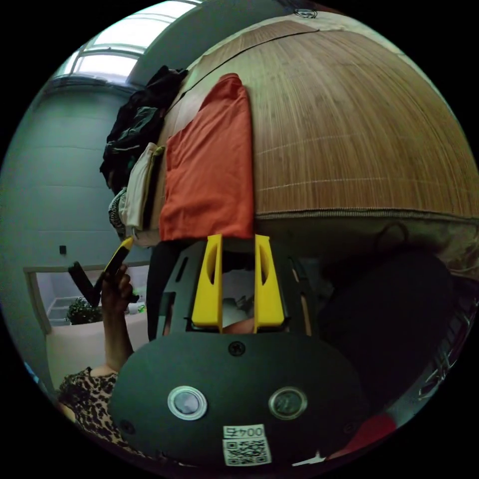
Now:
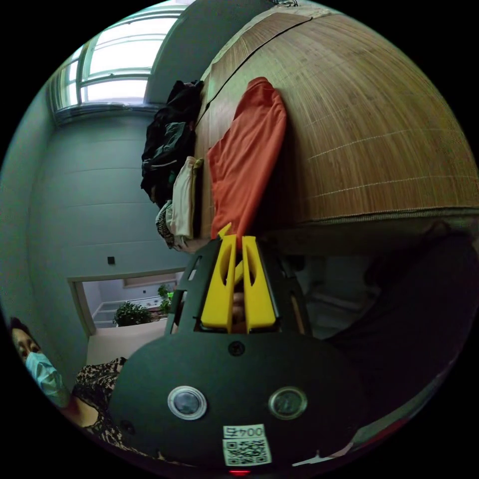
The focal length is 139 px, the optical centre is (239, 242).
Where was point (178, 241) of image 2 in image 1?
[129, 232]
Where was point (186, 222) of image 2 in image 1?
[137, 211]
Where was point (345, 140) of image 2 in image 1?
[300, 138]
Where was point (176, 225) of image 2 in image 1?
[128, 215]
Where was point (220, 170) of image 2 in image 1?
[175, 158]
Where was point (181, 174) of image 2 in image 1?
[140, 161]
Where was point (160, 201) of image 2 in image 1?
[116, 188]
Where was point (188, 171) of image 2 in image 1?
[147, 158]
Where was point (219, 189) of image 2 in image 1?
[172, 178]
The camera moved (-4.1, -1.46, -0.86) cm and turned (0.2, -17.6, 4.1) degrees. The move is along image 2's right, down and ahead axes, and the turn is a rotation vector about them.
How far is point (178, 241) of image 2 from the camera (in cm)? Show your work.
Match in image 1: (129, 232)
Lens distortion: too large to triangulate
Depth ≈ 123.3 cm
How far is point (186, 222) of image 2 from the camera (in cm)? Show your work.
Match in image 1: (137, 211)
Lens distortion: too large to triangulate
Depth ≈ 77.0 cm
